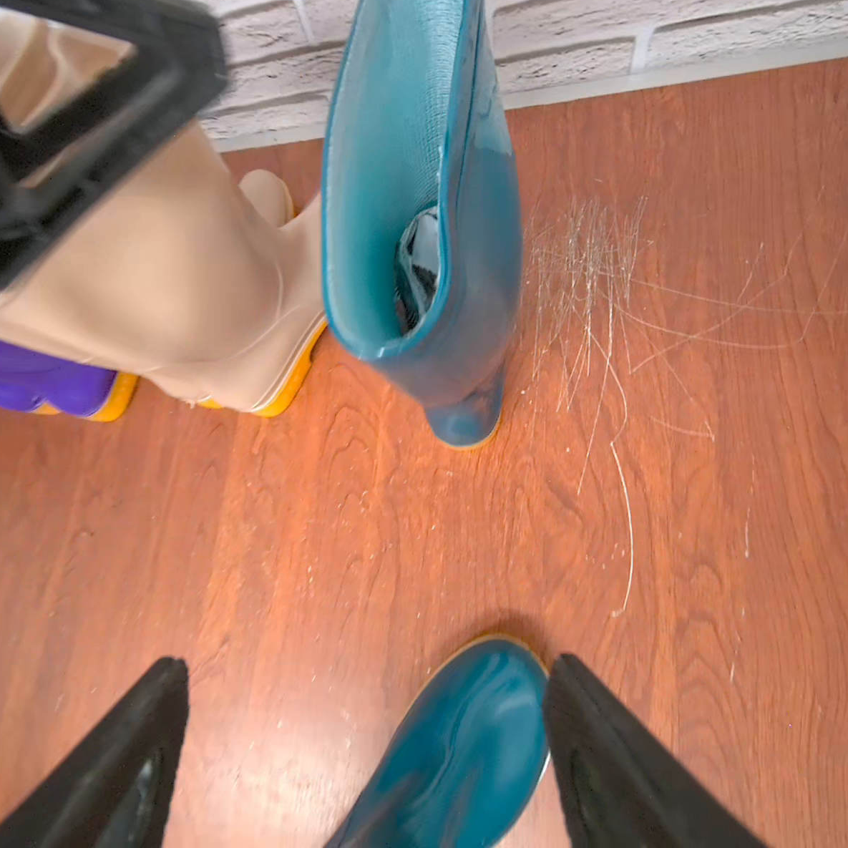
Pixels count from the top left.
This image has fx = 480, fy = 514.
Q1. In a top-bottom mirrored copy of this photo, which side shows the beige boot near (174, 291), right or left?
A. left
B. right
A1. A.

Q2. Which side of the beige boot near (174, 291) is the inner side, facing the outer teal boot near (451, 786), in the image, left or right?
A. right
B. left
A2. A.

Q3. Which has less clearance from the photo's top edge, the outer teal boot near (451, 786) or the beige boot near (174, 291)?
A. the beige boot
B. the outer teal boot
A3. A.

